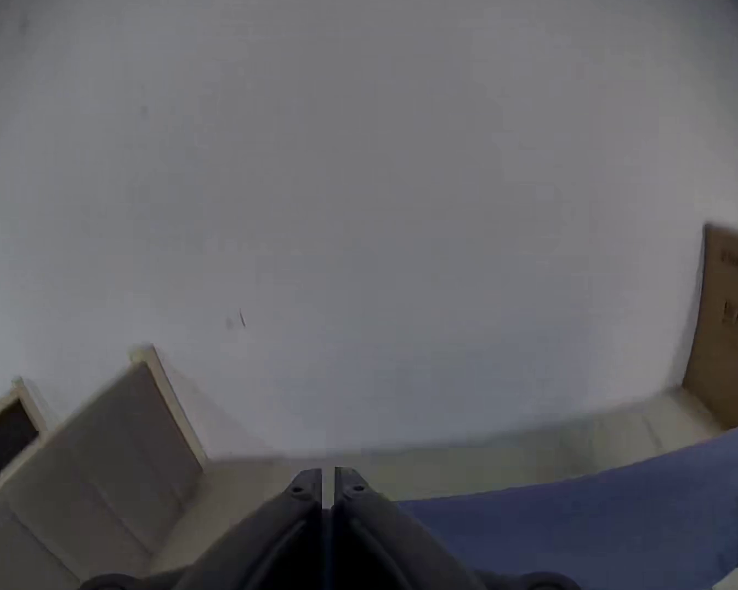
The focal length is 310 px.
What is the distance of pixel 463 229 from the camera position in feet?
1.864

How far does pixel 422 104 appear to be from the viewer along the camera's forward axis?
50.7cm

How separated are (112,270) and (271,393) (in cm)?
50.5

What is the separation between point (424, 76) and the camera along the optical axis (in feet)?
1.611

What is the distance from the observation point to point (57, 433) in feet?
1.046

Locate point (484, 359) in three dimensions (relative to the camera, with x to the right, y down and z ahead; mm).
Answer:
(252, 131, 640)

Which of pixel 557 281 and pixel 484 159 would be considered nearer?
pixel 484 159

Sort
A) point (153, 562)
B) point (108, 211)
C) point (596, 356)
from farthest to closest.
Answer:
point (596, 356) → point (108, 211) → point (153, 562)

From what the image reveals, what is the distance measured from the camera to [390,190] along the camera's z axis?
0.552 meters

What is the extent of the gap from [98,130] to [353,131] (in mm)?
603

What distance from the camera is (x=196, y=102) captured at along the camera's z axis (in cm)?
49.4

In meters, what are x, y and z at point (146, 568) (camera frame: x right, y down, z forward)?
(-0.452, 0.559, 0.351)

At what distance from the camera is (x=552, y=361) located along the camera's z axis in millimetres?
639

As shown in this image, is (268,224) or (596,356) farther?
(596,356)

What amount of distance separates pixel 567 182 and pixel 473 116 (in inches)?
8.81

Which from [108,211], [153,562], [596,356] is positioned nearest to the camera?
[153,562]

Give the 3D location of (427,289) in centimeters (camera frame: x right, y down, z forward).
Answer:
(11.3, -1.2, 60.1)

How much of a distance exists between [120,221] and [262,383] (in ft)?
1.694

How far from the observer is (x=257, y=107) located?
505 millimetres

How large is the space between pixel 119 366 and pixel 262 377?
1.462ft

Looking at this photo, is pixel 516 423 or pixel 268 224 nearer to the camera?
pixel 268 224

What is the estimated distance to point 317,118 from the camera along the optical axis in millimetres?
514

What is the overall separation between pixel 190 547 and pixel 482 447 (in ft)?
2.264
